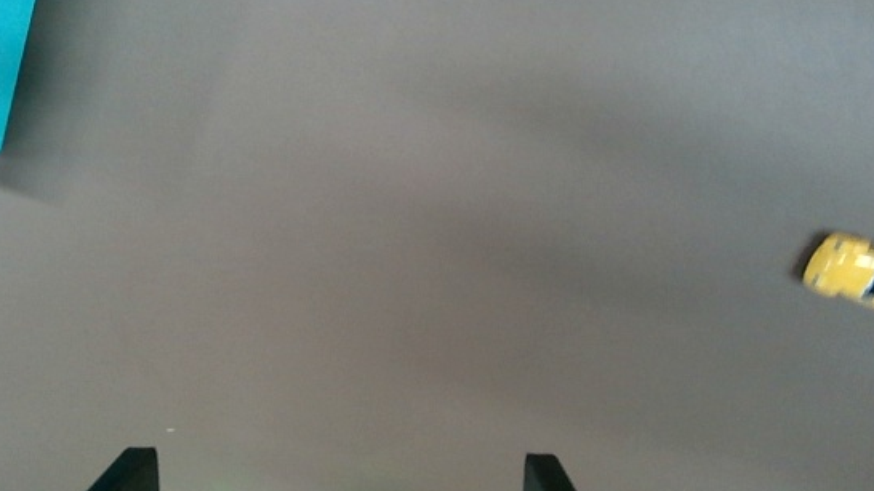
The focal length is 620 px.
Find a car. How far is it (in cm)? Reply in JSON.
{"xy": [849, 267], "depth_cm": 48.3}
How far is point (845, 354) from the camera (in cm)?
54.1
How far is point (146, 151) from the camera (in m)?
0.506
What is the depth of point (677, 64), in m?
0.453
